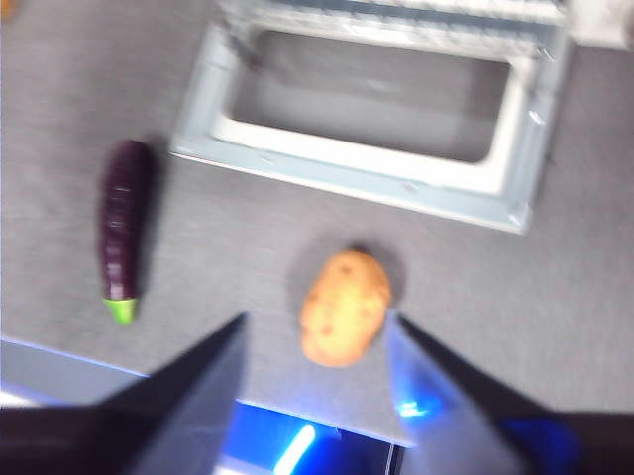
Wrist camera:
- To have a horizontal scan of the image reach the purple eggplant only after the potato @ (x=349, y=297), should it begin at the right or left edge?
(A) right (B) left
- A
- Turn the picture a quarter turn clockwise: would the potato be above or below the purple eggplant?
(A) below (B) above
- A
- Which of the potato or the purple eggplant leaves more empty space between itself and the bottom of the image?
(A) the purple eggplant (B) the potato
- A
